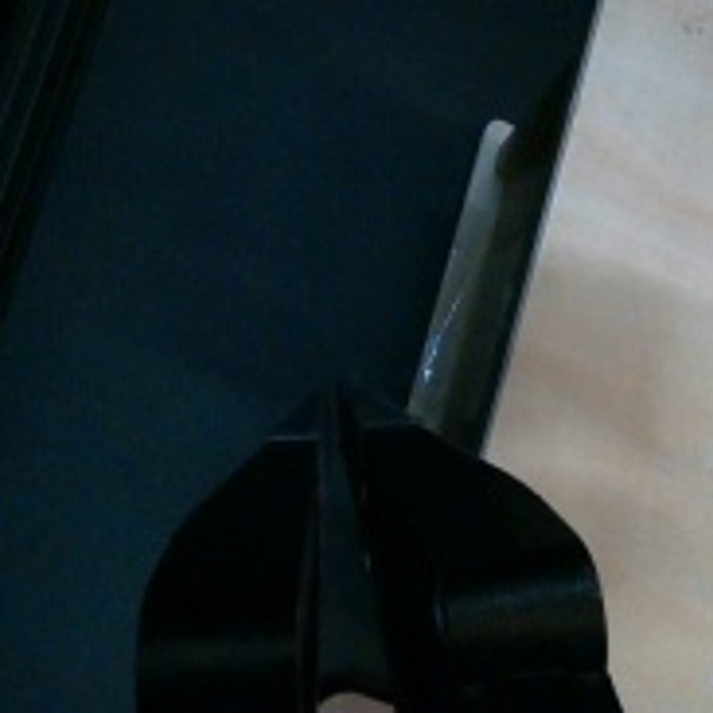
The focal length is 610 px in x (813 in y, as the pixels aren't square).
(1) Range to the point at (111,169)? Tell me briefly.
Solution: It's roughly 24.5 centimeters from the lens.
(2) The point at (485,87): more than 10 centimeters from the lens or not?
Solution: Yep.
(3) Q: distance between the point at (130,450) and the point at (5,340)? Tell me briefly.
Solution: It comes to 6.0 centimeters.
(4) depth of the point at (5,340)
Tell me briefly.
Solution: It's about 23.6 centimeters away.
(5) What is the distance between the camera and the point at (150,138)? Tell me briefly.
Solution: Around 24.7 centimeters.
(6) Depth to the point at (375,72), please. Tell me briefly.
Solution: It's about 26.1 centimeters away.
